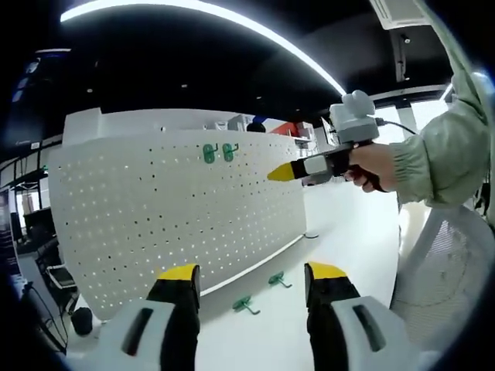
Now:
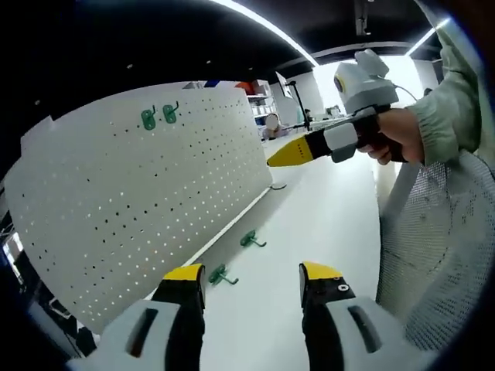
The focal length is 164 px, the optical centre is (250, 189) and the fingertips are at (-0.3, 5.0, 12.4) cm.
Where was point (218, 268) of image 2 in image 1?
[244, 298]
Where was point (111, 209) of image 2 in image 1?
[144, 214]
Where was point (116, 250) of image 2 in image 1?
[136, 251]
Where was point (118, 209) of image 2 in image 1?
[150, 215]
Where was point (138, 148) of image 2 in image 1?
[192, 176]
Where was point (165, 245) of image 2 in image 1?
[185, 261]
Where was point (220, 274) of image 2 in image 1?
[244, 304]
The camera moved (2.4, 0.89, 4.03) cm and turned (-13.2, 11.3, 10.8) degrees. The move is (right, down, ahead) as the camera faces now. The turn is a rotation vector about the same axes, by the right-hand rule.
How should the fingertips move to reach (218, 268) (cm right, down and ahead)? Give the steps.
Same point in image 1: (244, 298)
Lens distortion: too large to triangulate
Estimated depth ~ 27.1 cm
Right of the camera ~ -5.9 cm
Down from the camera ~ 14.4 cm
From the fingertips = (right, down, depth) - fingertips = (-5.9, 14.4, 27.1) - (-0.3, 5.0, 12.4) = (-5.6, 9.4, 14.7) cm
Between the fingers? no
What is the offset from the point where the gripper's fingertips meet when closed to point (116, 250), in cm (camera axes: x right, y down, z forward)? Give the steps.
Same point in image 1: (136, 251)
Lens distortion: too large to triangulate
Estimated depth ~ 20.1 cm
Right of the camera ~ -23.8 cm
Down from the camera ~ 10.9 cm
From the fingertips = (right, down, depth) - fingertips = (-23.8, 10.9, 20.1) - (-0.3, 5.0, 12.4) = (-23.5, 5.9, 7.7) cm
Between the fingers? no
